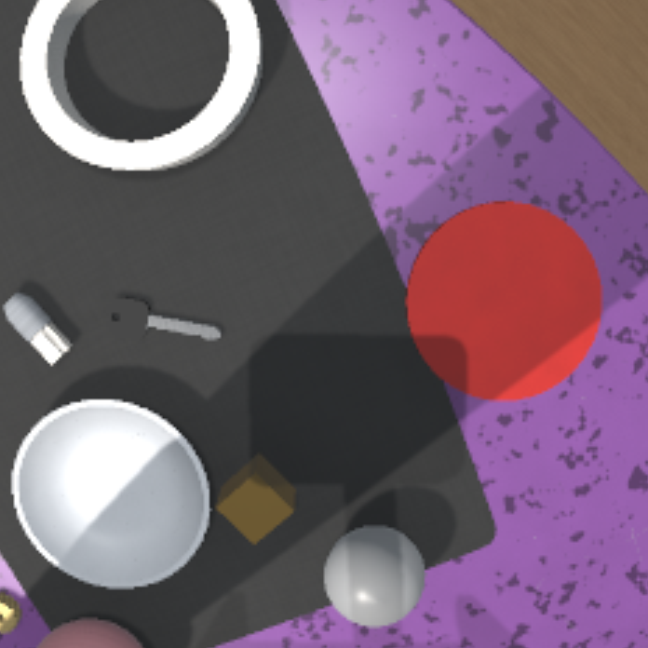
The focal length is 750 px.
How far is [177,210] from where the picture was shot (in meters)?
0.327

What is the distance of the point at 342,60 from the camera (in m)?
0.317

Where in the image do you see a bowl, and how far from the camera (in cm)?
[110,492], 34.6 cm

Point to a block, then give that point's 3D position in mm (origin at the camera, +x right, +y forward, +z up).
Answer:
[255, 498], at (-30, 325, -77)

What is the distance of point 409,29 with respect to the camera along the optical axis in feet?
1.032

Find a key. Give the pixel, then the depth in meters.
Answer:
(143,319), 0.331 meters

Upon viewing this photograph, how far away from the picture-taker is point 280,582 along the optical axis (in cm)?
36.0

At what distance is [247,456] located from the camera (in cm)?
34.8

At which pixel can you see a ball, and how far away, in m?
(375, 576), 0.312 m

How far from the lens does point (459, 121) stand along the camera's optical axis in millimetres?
322

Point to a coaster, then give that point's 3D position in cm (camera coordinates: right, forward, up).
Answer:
[504,300], at (8.0, 33.2, 1.2)

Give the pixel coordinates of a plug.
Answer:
(34, 328)

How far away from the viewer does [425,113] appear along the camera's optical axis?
0.321 meters

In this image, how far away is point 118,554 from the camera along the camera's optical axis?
347 mm
